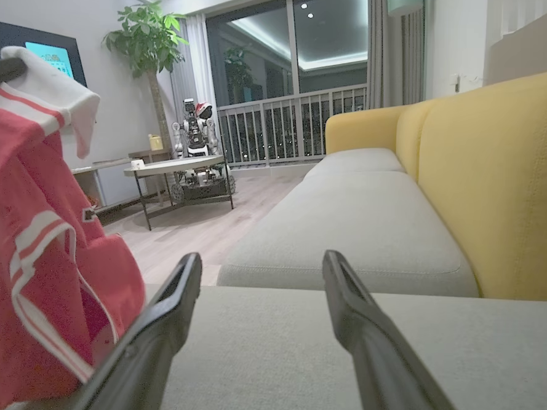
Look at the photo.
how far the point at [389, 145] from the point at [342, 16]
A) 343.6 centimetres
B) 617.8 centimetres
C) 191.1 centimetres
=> C)
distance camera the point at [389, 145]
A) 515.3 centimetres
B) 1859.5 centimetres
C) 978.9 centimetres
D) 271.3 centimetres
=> D)
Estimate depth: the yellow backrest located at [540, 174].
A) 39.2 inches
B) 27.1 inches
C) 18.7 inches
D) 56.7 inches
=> C)
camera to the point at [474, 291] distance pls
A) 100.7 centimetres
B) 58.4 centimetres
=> B)
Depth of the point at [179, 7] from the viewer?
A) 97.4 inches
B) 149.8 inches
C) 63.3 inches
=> B)
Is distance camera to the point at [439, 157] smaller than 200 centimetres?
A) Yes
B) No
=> A)
